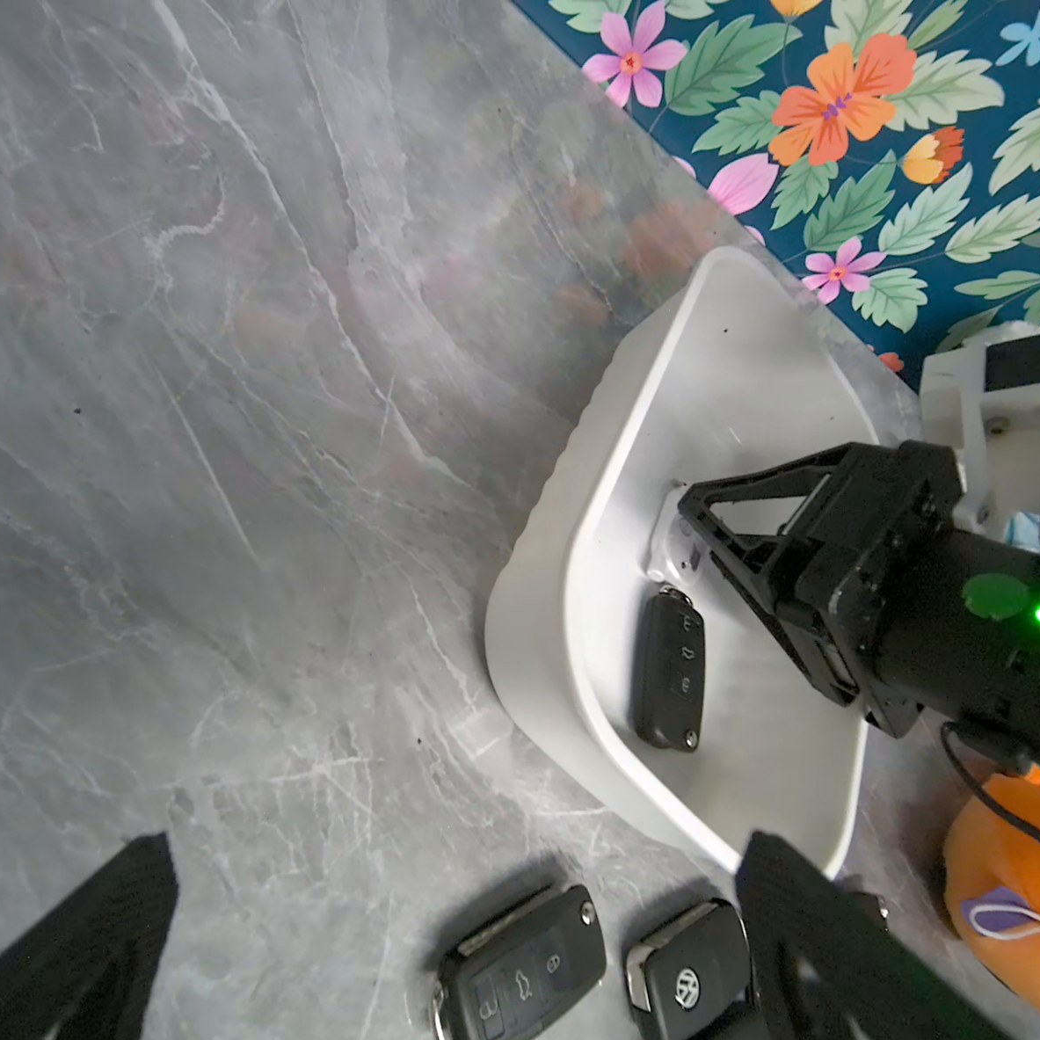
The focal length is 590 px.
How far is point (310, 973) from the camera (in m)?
0.175
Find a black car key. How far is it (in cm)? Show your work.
Position in the image: (668, 679)
Edge pixels: (666, 747), (671, 586)
Apparent span = √((671 − 666)² + (747 − 586)²) = 161 px
Physical span ≈ 7.0 cm
Distance = focal length × physical span ÷ apparent span = 590 × 7.0 ÷ 161 = 25.7 cm
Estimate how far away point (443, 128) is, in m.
0.290
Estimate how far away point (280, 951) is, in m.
0.172
